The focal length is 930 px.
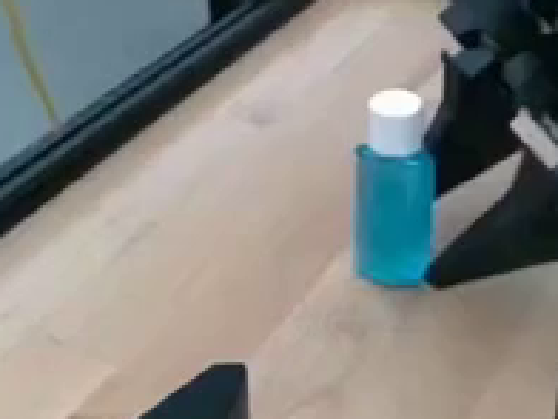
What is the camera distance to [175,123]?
55.2 cm

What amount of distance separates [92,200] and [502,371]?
0.23 meters

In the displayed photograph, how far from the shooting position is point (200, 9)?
2.82 meters

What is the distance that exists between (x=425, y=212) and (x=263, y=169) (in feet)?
0.42

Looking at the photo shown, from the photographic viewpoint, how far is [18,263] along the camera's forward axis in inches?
17.83

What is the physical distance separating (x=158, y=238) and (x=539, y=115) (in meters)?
0.19

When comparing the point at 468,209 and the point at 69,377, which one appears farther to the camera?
the point at 468,209

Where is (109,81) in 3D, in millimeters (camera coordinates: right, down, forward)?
(-449, -341, 2490)

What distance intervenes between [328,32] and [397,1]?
0.234 feet

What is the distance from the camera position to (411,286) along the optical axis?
0.42m

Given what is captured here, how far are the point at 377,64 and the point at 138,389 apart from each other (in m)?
0.30

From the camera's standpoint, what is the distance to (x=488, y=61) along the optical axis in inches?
16.05

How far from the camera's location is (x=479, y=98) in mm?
418

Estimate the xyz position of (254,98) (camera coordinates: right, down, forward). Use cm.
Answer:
(-1.4, -6.8, 57.0)

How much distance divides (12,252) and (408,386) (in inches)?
8.27

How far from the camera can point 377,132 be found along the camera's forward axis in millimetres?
379

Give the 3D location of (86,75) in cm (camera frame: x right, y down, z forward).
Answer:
(-51.5, -36.0, 251.5)

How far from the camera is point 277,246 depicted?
1.478 ft

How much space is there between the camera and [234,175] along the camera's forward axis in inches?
19.78
